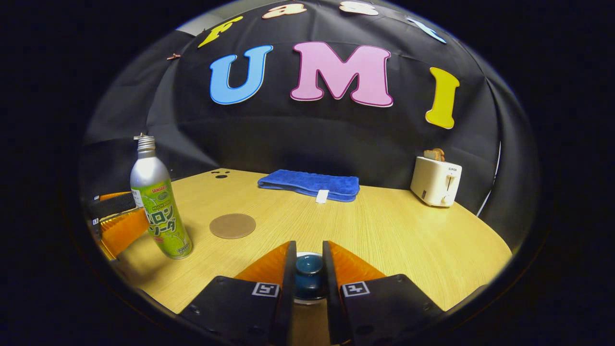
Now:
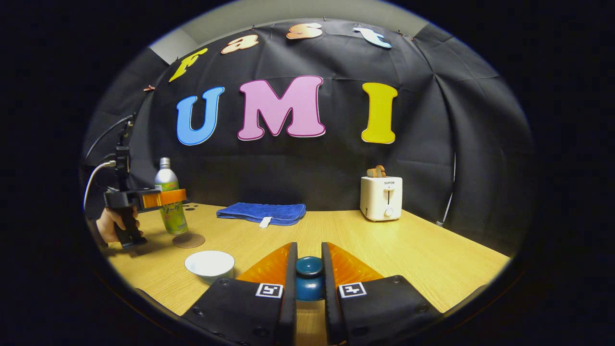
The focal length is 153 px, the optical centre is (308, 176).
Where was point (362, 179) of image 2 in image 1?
[419, 158]
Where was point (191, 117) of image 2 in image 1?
[230, 75]
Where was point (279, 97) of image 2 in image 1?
[343, 61]
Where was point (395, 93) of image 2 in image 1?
[457, 83]
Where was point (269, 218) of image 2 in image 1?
[326, 191]
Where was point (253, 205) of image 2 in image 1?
[299, 174]
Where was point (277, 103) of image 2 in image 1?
[341, 66]
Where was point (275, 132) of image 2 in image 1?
[337, 96]
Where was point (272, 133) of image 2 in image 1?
[333, 96]
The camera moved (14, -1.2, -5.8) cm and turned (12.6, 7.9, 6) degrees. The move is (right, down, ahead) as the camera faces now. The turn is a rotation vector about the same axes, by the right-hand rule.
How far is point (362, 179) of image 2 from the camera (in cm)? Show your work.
Same point in image 1: (419, 158)
Lens distortion: too large to triangulate
Depth ≈ 63.0 cm
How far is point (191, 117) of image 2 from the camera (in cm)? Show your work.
Same point in image 1: (230, 75)
Lens distortion: too large to triangulate
Depth ≈ 55.9 cm
